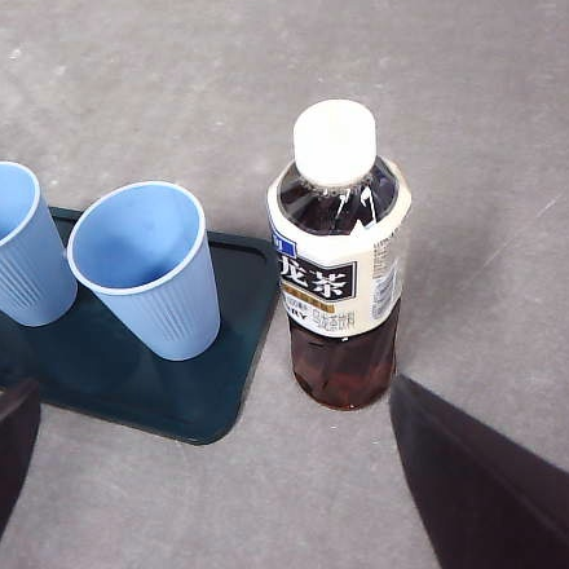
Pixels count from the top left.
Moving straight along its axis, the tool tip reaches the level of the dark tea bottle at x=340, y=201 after 11.8 centimetres.
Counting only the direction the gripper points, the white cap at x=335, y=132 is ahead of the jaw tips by 11.7 centimetres.
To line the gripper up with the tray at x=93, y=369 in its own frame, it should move 8.6 centimetres to the left and 15.2 centimetres down.
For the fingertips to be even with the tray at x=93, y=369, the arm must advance 25.3 centimetres.
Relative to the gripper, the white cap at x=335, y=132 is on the right.
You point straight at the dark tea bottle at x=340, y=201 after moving 4.9 centimetres to the right and 1.0 centimetres up.
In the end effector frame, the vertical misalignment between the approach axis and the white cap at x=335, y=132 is 3.6 centimetres up.
